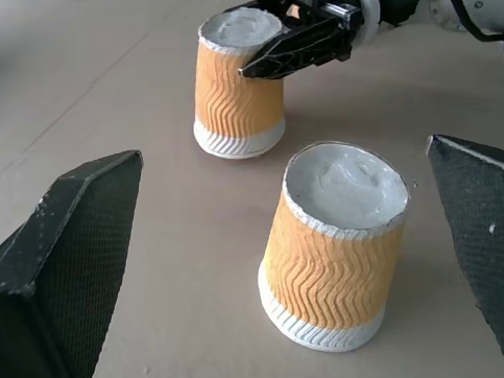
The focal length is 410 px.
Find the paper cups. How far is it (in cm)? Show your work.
Location: (239, 95)
Edges: (238, 8), (238, 159)
Size in the image = 159 - 8 = 151 px
Real size: about 10.4 cm
Depth = focal length * real size / size in the image = 410 * 10.4 / 151 = 28.2 cm
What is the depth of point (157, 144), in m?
0.317
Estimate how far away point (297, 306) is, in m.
0.193
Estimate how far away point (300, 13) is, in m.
0.297
